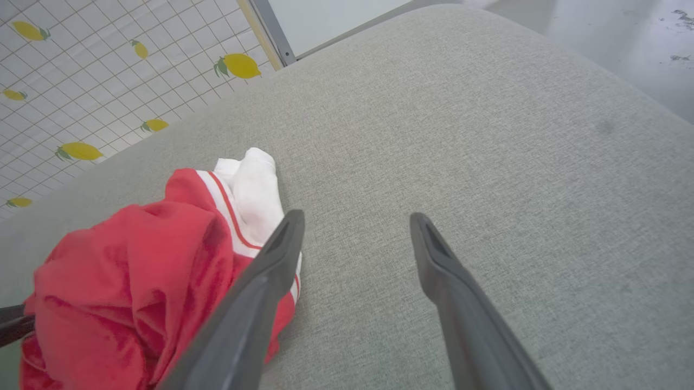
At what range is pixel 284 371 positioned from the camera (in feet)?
0.513

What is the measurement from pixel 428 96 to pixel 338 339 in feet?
0.714

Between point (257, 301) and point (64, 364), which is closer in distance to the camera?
point (257, 301)

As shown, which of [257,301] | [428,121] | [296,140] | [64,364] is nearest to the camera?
[257,301]

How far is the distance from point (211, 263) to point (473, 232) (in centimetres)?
16.3

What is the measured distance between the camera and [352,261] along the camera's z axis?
18.0 cm

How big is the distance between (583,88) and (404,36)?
20.3 cm

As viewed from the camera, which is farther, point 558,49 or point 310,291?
point 558,49

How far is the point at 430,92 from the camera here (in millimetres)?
254

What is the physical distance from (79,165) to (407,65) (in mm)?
1122

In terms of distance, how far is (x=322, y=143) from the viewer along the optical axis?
0.250m

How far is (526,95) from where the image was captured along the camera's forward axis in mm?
221

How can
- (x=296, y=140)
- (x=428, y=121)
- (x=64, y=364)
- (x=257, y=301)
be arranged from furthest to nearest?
1. (x=296, y=140)
2. (x=428, y=121)
3. (x=64, y=364)
4. (x=257, y=301)

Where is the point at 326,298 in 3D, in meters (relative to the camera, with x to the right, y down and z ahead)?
(-0.014, 0.068, 0.172)

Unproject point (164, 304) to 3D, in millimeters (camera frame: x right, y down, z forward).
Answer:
(-98, 59, 140)

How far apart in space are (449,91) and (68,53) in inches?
36.95

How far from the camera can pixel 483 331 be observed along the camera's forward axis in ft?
0.197

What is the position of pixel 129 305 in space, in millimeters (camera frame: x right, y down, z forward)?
(-118, 61, 141)

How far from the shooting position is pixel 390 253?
17.7 cm

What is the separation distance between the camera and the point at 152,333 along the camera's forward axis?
14.1cm

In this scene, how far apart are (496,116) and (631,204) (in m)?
0.104

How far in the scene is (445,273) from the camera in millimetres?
77
